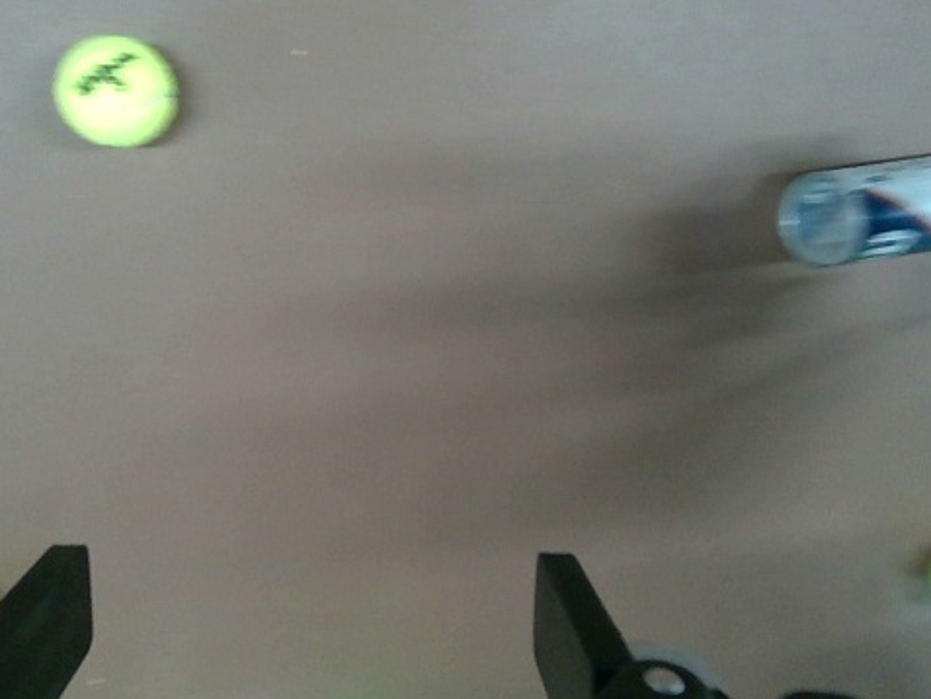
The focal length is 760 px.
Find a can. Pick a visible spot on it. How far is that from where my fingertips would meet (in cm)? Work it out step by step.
Where the fingertips would meet: at (313, 595), depth ≈ 16.4 cm
Can: at (883, 209), depth ≈ 54.8 cm
Forward = object depth - fingertip depth = 54.8 - 16.4 = 38.4 cm
Right of the fingertips ≈ 39.2 cm
Down from the fingertips ≈ -13.5 cm
Total distance = √(forward² + right² + down²) = √(38.4² + 39.2² + (-13.5)²) = 56.5 cm
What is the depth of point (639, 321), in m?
0.617
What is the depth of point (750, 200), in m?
0.606
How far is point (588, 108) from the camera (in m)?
0.564
